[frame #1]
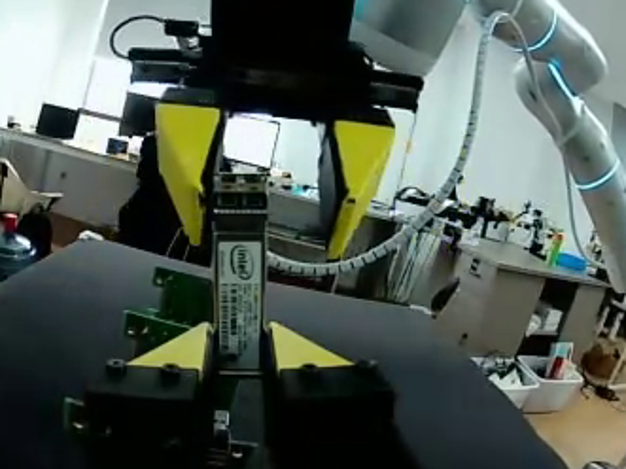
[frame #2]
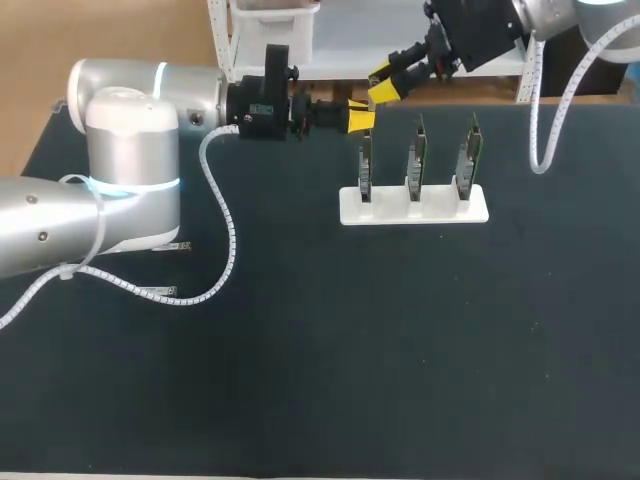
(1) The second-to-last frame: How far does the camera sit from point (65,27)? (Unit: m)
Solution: 2.48
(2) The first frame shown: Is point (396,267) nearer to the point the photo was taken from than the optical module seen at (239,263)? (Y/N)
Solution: N
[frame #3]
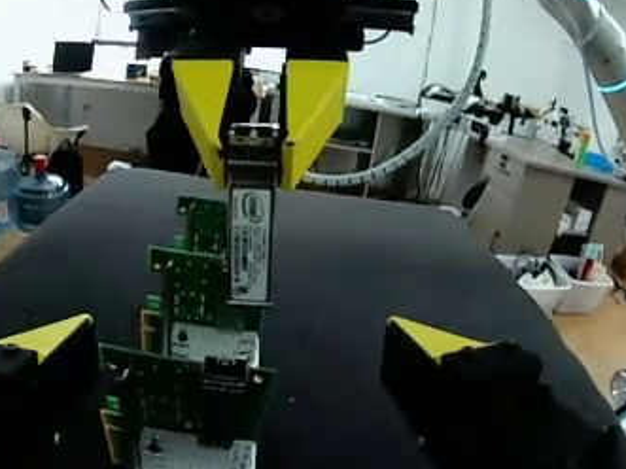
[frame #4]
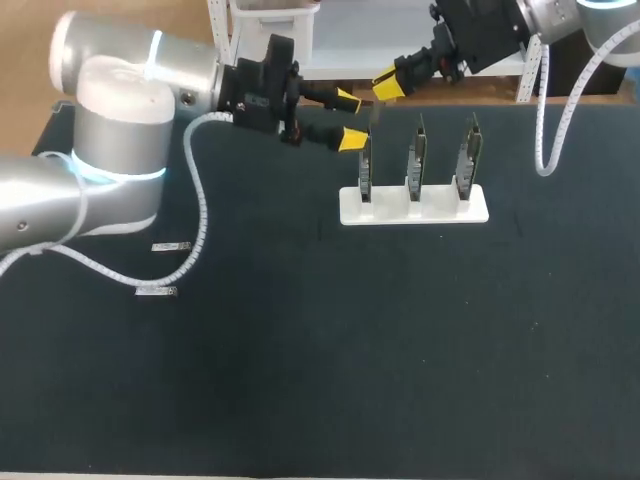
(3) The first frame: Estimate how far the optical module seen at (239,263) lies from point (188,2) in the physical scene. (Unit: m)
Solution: 3.29
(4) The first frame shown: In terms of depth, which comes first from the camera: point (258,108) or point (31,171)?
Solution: point (258,108)
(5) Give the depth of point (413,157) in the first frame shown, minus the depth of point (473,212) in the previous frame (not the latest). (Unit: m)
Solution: 0.99
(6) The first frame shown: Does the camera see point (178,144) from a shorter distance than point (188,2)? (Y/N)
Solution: Y
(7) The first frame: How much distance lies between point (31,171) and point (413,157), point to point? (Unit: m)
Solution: 3.17
